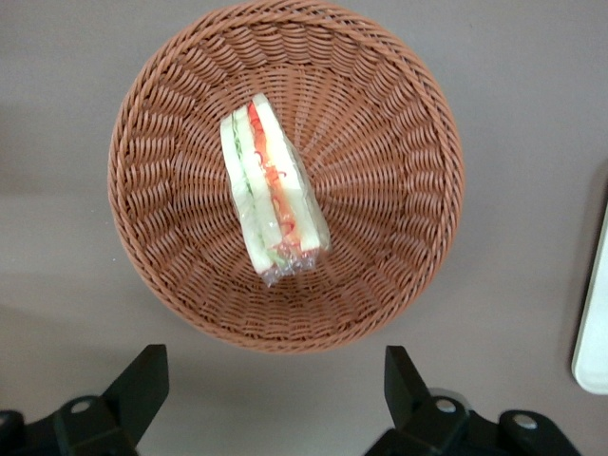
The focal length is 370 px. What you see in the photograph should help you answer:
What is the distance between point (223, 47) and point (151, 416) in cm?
26.4

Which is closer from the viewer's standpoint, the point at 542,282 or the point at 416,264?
the point at 416,264

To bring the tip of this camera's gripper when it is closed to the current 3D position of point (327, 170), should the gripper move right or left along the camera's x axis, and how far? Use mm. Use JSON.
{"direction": "right", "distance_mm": 31}

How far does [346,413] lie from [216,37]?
1.320ft

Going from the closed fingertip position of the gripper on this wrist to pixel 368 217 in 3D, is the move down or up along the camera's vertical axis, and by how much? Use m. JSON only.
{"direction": "up", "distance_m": 0.067}

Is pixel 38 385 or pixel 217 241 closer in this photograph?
pixel 217 241

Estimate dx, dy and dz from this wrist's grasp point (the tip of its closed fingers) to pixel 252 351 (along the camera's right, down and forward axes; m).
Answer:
(-0.047, 0.078, 0.239)

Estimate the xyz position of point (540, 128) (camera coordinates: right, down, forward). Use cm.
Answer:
(21.9, -9.8, 34.3)

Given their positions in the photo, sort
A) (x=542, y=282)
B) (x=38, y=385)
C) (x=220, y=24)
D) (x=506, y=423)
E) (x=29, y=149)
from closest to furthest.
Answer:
(x=506, y=423), (x=220, y=24), (x=29, y=149), (x=542, y=282), (x=38, y=385)

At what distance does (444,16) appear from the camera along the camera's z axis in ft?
1.046

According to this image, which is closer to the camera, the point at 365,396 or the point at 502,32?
the point at 502,32

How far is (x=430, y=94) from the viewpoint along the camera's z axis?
0.922 feet

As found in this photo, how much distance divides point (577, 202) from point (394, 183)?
7.36 inches

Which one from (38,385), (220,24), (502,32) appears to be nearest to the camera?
(220,24)

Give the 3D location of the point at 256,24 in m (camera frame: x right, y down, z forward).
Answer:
(-0.038, -0.156, 0.274)

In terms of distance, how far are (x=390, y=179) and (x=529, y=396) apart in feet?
1.003

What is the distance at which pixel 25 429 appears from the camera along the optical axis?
10.1 cm

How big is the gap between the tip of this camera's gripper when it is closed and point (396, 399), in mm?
57

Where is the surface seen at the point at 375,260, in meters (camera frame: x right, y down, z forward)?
(0.068, 0.027, 0.361)

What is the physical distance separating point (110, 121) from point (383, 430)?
1.448 ft

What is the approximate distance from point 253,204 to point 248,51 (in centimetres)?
13.7

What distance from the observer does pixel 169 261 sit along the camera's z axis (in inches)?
13.42

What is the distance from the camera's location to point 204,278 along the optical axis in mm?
359

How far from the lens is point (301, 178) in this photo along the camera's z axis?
0.853 ft

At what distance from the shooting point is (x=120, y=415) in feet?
0.366

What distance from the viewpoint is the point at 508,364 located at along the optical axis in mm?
408

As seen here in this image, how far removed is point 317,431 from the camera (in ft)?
1.410
